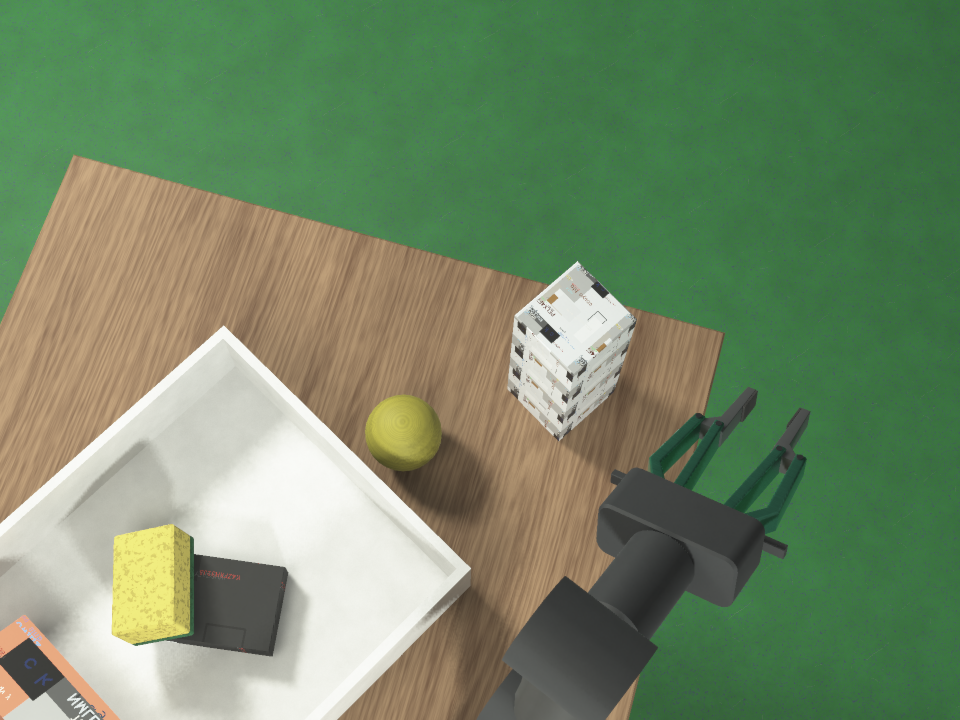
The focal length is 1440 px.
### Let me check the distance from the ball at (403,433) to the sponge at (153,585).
0.24m.

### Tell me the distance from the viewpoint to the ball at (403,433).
1.22m.

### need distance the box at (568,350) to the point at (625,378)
0.20m.

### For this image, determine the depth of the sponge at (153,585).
1.18m.

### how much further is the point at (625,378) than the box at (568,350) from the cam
0.19m.

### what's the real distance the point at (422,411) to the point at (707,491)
0.81m.

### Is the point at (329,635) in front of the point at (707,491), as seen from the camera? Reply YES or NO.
YES.

